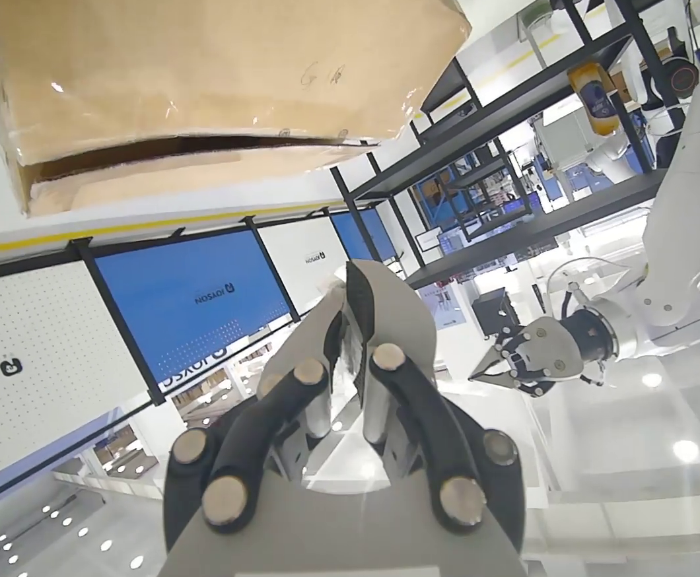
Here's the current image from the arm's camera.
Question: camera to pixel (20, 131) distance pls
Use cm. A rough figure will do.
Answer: The depth is 12 cm.

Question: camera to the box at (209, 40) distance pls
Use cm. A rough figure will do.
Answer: The depth is 14 cm.

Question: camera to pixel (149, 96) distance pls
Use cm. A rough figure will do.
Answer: The depth is 14 cm.

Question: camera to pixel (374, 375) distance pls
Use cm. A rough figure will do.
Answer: The depth is 8 cm.

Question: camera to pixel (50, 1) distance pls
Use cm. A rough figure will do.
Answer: The depth is 9 cm.

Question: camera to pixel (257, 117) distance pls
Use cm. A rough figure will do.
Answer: The depth is 20 cm.

